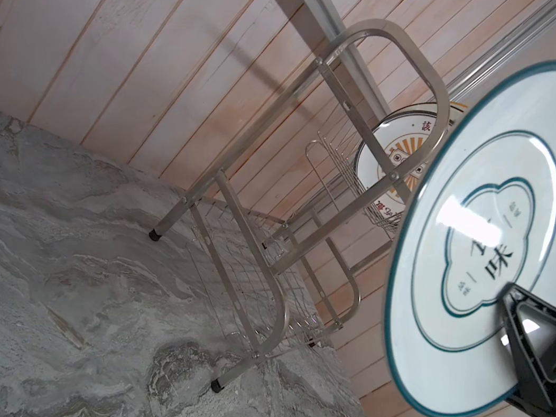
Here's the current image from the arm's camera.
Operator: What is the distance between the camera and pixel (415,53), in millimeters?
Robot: 377 millimeters.
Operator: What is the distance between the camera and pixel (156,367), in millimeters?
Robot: 402 millimeters.
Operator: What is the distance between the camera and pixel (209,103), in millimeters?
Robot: 615 millimeters.
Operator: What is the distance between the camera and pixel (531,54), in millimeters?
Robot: 790 millimeters.
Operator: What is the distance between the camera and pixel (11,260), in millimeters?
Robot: 358 millimeters.
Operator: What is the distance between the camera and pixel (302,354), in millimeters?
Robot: 659 millimeters.
